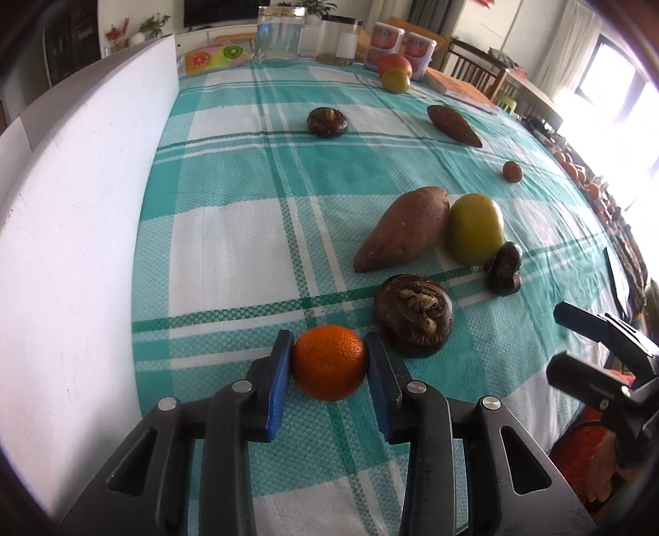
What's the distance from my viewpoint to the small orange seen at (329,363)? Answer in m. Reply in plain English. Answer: In camera coordinates, the small orange seen at (329,363) has a depth of 0.101 m.
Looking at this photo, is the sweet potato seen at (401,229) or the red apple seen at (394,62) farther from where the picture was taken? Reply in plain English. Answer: Out of the sweet potato seen at (401,229) and the red apple seen at (394,62), the one further from the camera is the red apple.
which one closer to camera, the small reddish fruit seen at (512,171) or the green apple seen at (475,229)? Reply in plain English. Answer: Depth-wise, of the small reddish fruit seen at (512,171) and the green apple seen at (475,229), the nearer is the green apple.
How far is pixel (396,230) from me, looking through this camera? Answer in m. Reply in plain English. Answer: Pixel (396,230) sits 0.141 m from the camera.
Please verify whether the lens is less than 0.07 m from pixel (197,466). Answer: no
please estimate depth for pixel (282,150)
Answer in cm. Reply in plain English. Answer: From the viewpoint of this photo, pixel (282,150) is 20.3 cm away.
